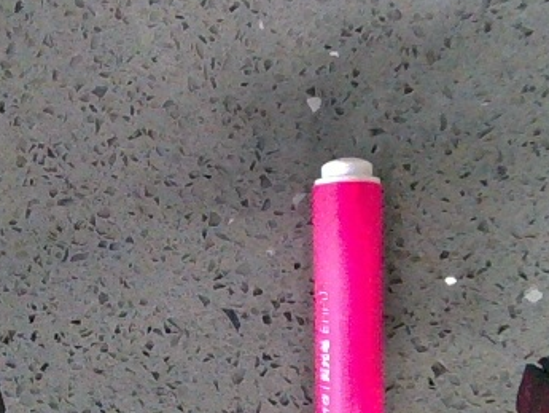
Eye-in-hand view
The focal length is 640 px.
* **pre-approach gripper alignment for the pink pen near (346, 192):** right 25 mm, up 8 mm
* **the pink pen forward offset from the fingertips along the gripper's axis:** 50 mm
